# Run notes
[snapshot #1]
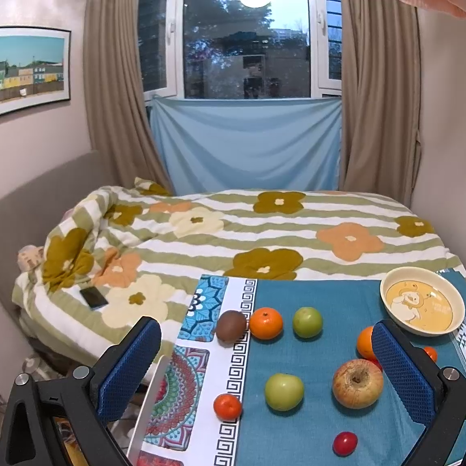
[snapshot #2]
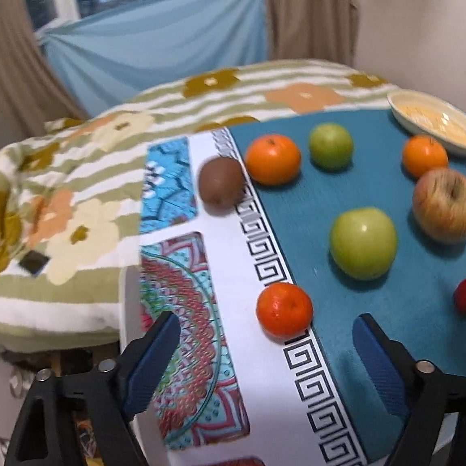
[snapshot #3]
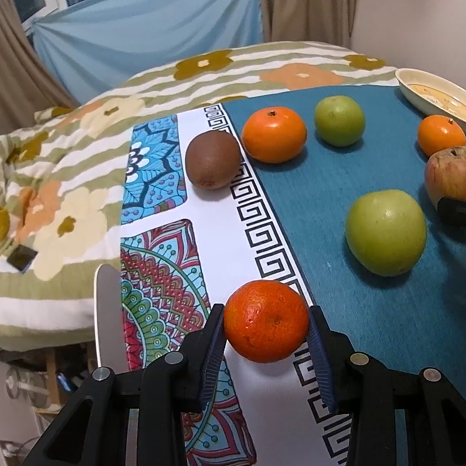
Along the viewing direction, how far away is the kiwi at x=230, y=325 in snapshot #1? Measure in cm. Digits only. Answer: 39.4
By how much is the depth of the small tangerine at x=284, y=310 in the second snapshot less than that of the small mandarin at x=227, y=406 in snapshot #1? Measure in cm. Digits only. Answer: 12.1
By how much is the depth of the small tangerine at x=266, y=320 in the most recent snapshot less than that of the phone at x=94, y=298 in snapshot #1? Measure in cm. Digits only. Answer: 62.9
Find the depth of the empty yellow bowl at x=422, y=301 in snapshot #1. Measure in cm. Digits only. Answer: 45.2
